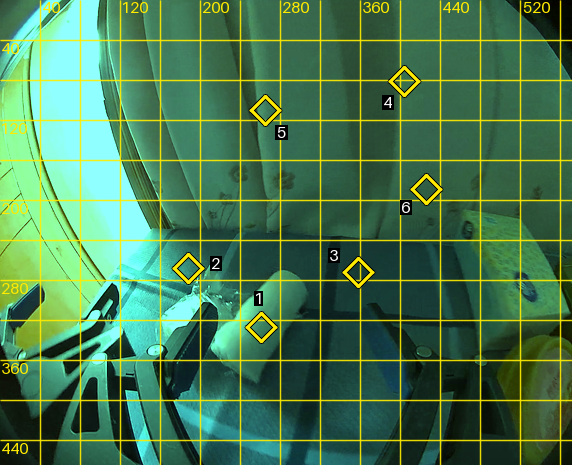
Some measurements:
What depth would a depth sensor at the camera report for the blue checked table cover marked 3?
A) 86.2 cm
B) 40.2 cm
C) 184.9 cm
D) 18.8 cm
D
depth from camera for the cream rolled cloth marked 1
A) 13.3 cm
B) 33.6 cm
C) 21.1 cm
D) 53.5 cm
A
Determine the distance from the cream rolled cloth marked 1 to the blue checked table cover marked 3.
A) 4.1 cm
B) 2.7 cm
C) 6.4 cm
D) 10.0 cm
D
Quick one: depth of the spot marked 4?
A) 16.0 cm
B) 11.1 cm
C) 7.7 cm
B
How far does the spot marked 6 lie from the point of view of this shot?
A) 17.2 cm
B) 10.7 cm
A
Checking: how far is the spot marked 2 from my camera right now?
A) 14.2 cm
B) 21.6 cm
B
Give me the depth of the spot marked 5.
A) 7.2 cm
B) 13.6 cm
B
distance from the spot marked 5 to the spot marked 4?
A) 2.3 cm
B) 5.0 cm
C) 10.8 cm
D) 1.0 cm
C
